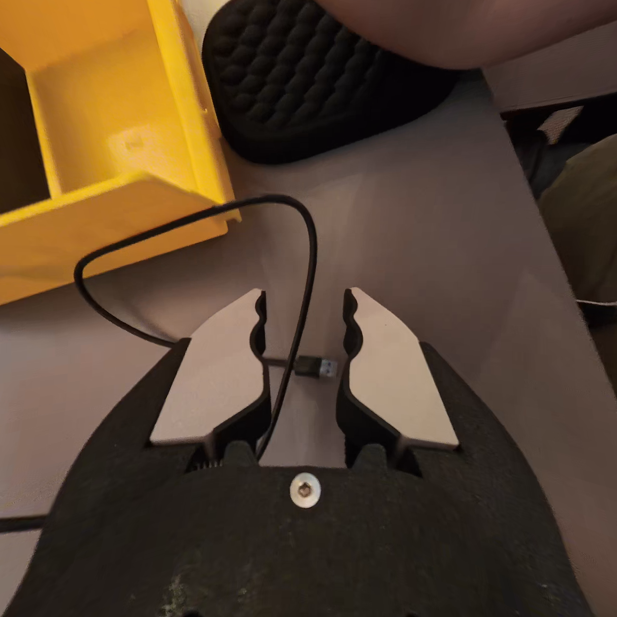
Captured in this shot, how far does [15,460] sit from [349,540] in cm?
31.5

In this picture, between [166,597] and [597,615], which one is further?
[597,615]

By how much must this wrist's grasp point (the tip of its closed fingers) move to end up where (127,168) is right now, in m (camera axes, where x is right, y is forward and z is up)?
(-0.145, 0.065, 0.105)

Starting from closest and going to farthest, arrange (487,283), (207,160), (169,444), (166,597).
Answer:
1. (166,597)
2. (169,444)
3. (207,160)
4. (487,283)

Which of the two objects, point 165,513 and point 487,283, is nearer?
point 165,513

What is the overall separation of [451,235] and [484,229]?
0.073ft

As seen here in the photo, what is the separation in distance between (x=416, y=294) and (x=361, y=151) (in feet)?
0.378

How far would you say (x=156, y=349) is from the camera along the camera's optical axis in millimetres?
206

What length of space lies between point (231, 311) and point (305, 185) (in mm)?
136

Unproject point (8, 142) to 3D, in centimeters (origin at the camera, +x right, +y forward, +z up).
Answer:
(-21.7, 18.7, 12.0)

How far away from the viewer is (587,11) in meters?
0.131

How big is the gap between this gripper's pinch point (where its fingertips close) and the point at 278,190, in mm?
103

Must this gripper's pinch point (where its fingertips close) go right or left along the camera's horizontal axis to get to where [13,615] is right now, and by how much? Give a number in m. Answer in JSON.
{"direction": "left", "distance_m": 0.043}

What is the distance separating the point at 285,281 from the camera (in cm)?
19.8

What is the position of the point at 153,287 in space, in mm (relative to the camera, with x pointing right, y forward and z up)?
(-124, 208, 17)

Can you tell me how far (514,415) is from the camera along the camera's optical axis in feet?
0.584

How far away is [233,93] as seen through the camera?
7.39 inches

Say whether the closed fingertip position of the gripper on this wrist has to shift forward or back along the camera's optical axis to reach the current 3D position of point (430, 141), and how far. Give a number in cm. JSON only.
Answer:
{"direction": "forward", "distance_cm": 4.7}

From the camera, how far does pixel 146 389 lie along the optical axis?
0.073 metres

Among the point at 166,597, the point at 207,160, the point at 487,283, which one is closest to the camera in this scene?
the point at 166,597

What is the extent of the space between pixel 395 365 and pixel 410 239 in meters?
0.136

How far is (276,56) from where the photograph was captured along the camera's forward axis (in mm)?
185

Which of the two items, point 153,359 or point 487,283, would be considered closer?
point 487,283

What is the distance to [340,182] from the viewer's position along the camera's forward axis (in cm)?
19.6

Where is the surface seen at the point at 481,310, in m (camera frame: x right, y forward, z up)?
(0.122, 0.183, -0.001)

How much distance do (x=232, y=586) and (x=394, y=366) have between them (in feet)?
0.206

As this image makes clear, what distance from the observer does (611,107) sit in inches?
12.17
